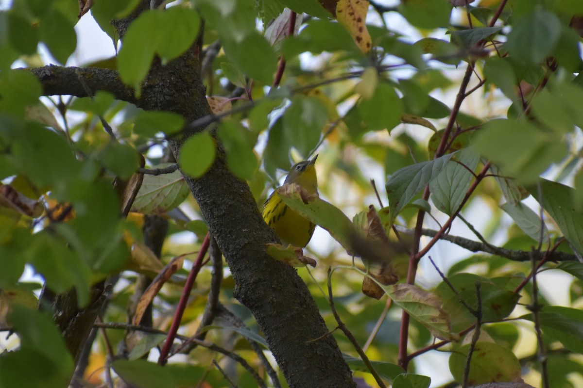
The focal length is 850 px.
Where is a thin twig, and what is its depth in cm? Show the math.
Position in the image: (492, 248)
Endpoints: (396, 229), (574, 260)
Apparent size = sqrt((574 - 396)^2 + (260 - 229)^2) = 181 px
Actual size: about 21.3 cm
Depth = focal length * actual size / apparent size = 850 * 21.3 / 181 = 100.0 cm
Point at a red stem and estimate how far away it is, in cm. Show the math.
Position in the image: (183, 301)
Endpoints: (160, 364), (208, 234)
Apparent size = sqrt((208 - 160)^2 + (364 - 234)^2) = 139 px
Actual size: about 16.4 cm
Depth = focal length * actual size / apparent size = 850 * 16.4 / 139 = 100.3 cm
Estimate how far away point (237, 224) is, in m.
0.822
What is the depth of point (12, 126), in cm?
53.8
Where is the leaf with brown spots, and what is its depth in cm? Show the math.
Position in the image: (423, 309)
Endpoints: (393, 285), (458, 338)
Apparent size = sqrt((458 - 393)^2 + (338 - 285)^2) = 84 px
Actual size: about 7.7 cm
Depth = focal length * actual size / apparent size = 850 * 7.7 / 84 = 77.9 cm
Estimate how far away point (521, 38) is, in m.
0.556
